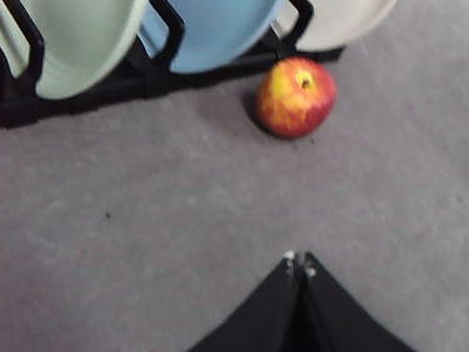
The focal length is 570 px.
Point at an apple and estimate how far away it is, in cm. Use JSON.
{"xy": [297, 94], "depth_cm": 51.1}
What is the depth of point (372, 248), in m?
0.504
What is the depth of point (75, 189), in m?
0.432
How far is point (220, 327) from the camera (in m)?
0.095
